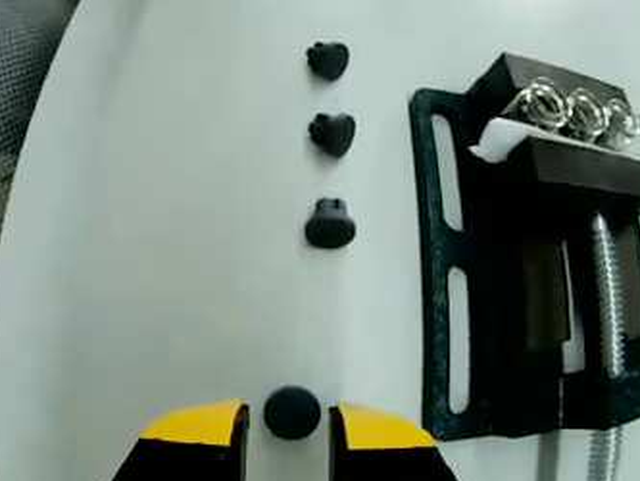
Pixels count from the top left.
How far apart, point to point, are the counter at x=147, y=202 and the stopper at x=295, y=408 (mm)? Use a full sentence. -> The straight-line distance between the counter at x=147, y=202 and the stopper at x=295, y=408 is 96 mm.
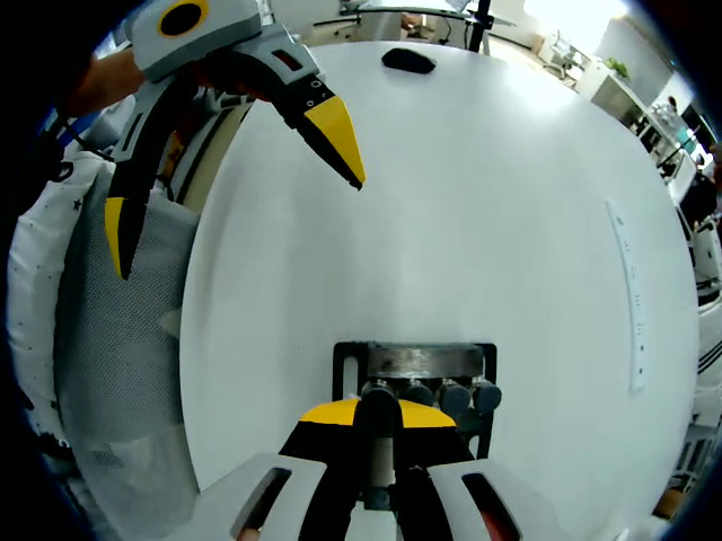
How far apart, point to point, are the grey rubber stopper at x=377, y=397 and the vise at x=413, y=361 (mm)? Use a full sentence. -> The straight-line distance between the grey rubber stopper at x=377, y=397 and the vise at x=413, y=361 is 40 mm.
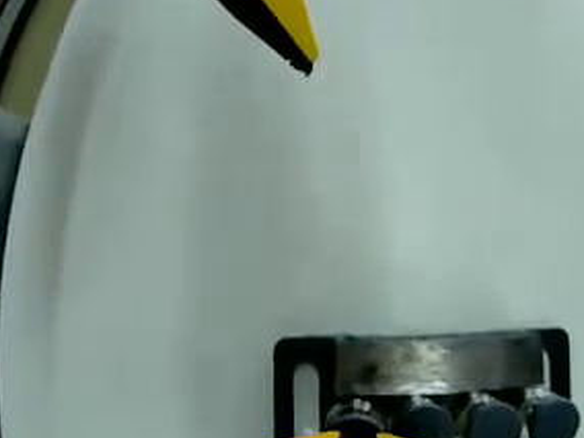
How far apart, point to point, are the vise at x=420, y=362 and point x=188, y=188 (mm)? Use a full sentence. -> The straight-line distance between the vise at x=420, y=362 and point x=188, y=188 is 145 mm.
